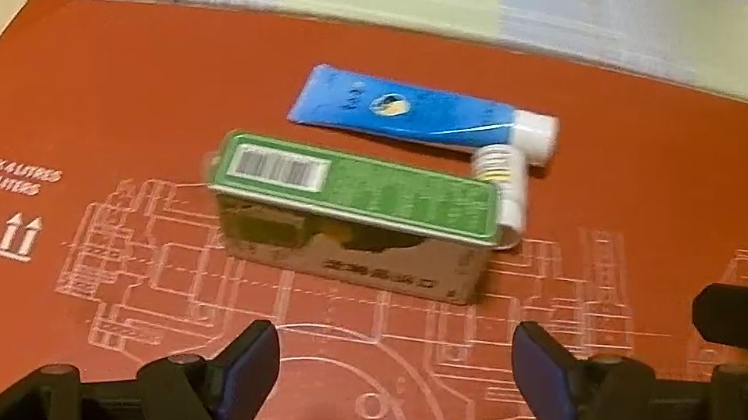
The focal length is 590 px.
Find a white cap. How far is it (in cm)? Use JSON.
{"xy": [531, 132], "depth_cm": 29.4}
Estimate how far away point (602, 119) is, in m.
0.342
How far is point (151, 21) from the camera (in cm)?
34.8
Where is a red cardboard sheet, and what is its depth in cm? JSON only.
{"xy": [49, 227], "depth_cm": 26.0}
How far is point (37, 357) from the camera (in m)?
0.223
